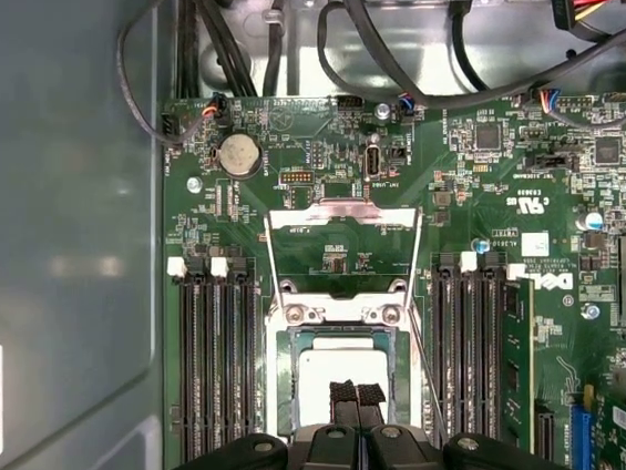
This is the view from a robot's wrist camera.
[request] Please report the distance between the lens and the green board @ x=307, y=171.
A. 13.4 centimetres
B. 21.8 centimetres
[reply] B.
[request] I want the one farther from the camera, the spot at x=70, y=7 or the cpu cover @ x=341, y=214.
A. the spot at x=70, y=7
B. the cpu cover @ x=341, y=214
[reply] B.
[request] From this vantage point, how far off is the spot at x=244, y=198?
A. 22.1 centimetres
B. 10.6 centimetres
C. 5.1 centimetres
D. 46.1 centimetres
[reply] A.
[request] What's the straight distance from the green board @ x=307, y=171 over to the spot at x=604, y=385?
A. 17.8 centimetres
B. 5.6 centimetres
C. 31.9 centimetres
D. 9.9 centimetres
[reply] A.
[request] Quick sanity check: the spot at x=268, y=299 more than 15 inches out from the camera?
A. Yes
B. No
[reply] B.
